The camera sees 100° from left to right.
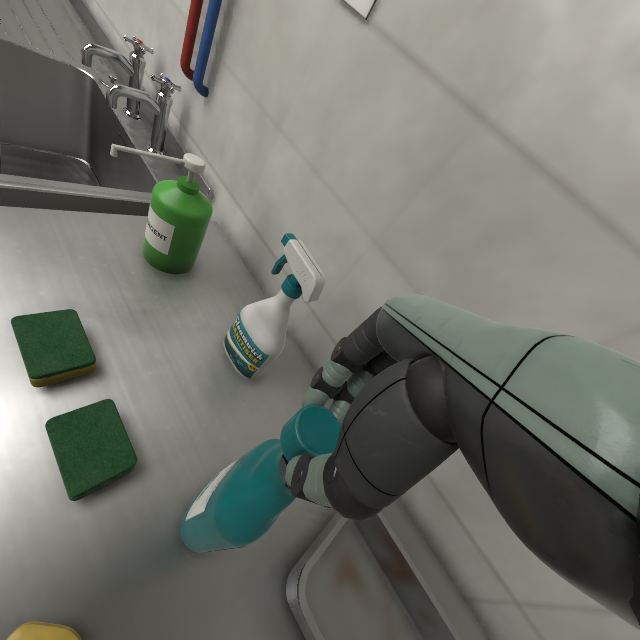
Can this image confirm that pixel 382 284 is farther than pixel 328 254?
No

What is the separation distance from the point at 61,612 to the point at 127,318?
13.97 inches

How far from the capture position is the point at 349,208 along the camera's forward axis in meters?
0.476

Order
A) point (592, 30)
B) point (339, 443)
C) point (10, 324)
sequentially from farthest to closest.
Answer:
point (10, 324), point (592, 30), point (339, 443)

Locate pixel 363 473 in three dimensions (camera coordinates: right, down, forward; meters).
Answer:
(0.016, 0.055, 0.096)

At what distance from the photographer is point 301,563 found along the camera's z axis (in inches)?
14.37

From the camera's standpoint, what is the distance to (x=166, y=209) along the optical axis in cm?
45.4

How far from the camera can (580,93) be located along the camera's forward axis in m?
0.279

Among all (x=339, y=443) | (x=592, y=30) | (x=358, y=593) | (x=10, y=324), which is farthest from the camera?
(x=358, y=593)

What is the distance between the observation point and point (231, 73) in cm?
59.1

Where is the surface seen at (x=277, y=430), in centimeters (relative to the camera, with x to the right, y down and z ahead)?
(-7.7, 20.0, 48.5)

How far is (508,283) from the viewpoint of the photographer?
0.351 metres

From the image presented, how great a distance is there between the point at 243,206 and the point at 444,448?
696 millimetres

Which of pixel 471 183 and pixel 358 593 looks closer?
pixel 471 183

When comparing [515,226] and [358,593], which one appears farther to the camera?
[358,593]

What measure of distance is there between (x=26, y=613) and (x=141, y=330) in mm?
330

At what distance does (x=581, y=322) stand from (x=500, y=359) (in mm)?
357

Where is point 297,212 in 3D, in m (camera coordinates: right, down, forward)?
(-0.046, -0.222, 0.554)

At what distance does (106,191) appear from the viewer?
59.2 centimetres

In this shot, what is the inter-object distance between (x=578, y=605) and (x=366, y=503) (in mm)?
555

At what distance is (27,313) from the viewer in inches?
15.09

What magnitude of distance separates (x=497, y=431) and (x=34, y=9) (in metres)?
1.652

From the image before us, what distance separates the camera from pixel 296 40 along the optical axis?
0.474 m
